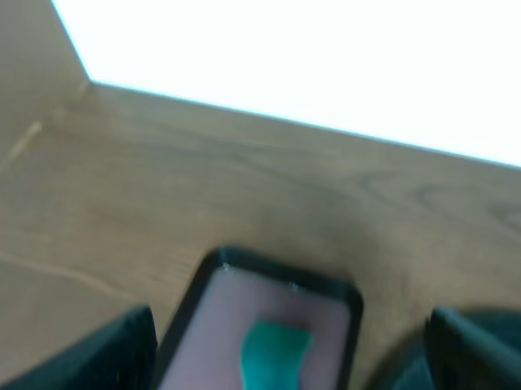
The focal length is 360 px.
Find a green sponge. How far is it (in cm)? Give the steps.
Position in the image: (277, 342)
Edges: (241, 353), (299, 368)
Span in the image = √((299 - 241)² + (368 - 353)²) = 60 px
True span ≈ 5.8 cm
Depth = focal length × true span / span in the image = 360 × 5.8 / 60 = 34.8 cm
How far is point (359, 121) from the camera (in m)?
0.556
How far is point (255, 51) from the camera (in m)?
0.509
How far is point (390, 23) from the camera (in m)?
0.430
